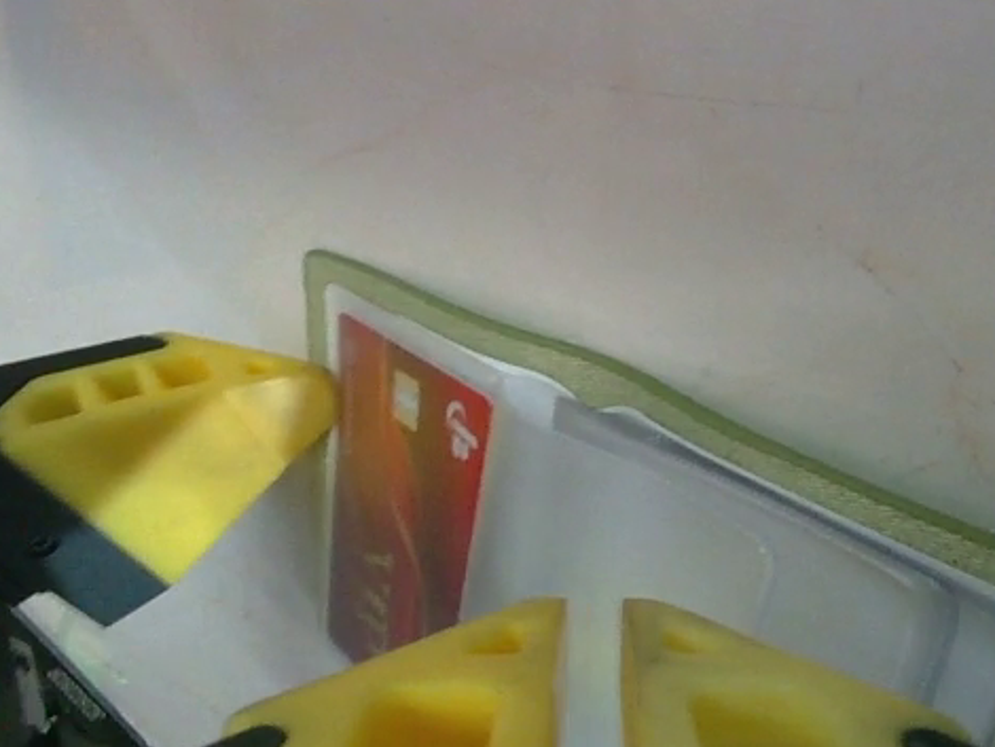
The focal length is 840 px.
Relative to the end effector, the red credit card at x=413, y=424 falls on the left.
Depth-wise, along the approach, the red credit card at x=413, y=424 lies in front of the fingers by 76 mm.
